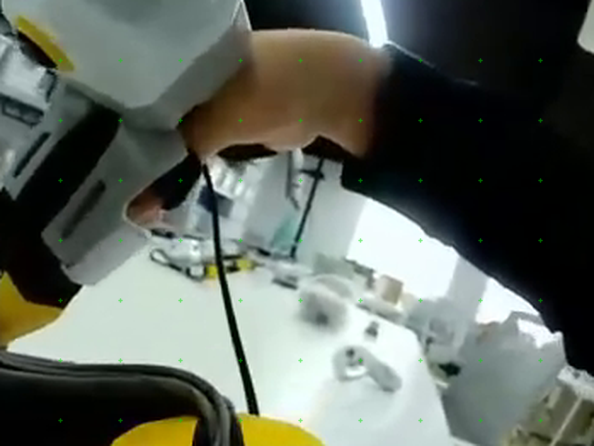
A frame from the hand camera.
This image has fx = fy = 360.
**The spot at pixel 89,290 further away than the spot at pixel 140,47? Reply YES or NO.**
YES

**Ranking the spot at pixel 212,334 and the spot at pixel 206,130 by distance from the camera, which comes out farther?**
the spot at pixel 212,334

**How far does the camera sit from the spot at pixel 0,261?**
about 4.4 inches

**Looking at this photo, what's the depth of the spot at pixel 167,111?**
about 4.3 inches

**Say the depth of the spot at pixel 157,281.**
about 27.9 inches

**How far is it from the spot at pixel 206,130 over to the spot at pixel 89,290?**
about 18.0 inches

